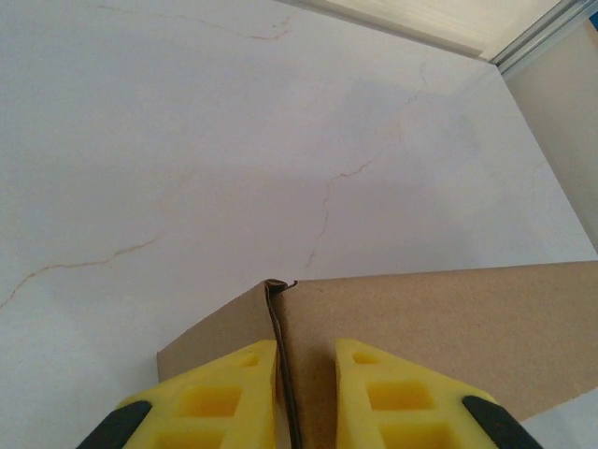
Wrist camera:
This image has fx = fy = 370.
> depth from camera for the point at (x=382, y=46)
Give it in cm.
45 centimeters
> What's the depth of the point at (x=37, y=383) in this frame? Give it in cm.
18 centimeters
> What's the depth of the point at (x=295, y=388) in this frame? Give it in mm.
90 millimeters
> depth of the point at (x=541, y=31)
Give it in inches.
25 inches
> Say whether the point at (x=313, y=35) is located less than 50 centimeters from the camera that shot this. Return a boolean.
True
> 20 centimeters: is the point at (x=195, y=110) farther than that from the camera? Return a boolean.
True
